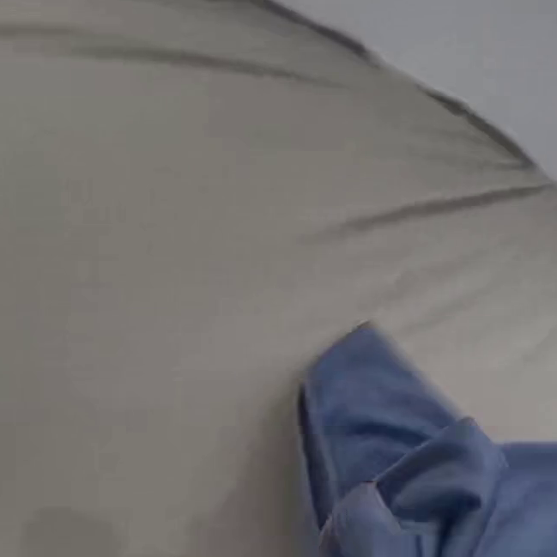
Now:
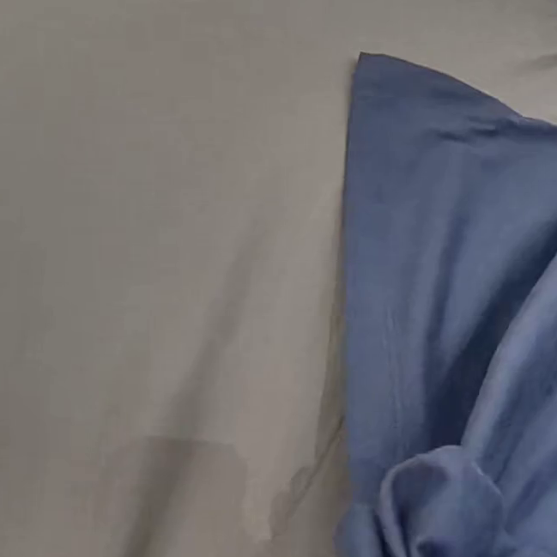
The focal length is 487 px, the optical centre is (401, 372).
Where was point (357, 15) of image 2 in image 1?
[162, 187]
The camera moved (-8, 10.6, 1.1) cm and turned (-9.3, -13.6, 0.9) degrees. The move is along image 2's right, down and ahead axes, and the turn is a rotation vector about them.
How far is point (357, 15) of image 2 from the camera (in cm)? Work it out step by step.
In image 1: (162, 187)
Lens distortion: too large to triangulate
Estimated depth ≈ 36.5 cm
